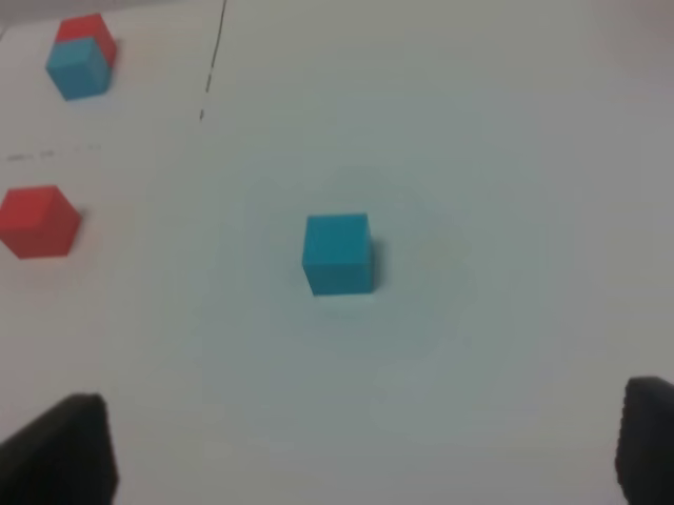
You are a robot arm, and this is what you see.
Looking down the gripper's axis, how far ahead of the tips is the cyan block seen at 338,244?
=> 27.9 centimeters
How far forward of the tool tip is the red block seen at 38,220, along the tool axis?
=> 35.1 centimeters
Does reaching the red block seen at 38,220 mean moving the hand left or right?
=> Left
